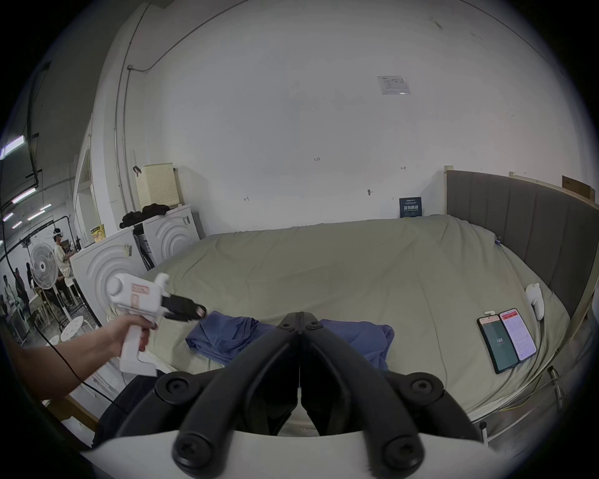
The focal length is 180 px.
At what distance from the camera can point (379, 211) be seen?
47.71 inches

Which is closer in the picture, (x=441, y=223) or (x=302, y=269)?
(x=302, y=269)

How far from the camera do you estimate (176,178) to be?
1.564 m

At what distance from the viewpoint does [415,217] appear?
3.394ft

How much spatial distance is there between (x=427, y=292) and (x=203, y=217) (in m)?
1.894

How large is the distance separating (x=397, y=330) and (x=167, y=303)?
1.659 ft

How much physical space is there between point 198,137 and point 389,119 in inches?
65.29

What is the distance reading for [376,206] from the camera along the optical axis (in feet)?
3.957

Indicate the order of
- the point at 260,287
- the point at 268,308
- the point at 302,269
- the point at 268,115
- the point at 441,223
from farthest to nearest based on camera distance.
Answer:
1. the point at 268,115
2. the point at 441,223
3. the point at 302,269
4. the point at 260,287
5. the point at 268,308

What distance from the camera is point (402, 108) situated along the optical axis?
882mm

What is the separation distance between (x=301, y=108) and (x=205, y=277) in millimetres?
1273

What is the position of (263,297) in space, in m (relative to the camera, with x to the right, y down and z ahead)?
(-0.118, 0.189, 0.551)

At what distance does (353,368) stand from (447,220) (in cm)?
114.9

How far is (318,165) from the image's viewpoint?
47.61 inches

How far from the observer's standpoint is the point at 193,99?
120.0 centimetres

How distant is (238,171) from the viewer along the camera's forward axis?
4.534ft

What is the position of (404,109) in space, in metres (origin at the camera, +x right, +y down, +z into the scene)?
(0.738, -0.921, 0.882)

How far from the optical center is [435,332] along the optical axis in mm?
289

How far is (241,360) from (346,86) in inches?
58.24

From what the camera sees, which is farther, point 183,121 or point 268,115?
point 183,121

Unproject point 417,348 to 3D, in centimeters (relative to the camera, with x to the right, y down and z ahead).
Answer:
(24.7, 22.9, 27.2)

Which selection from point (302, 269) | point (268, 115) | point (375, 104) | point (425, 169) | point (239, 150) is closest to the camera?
point (302, 269)

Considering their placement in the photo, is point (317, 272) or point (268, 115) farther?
point (268, 115)
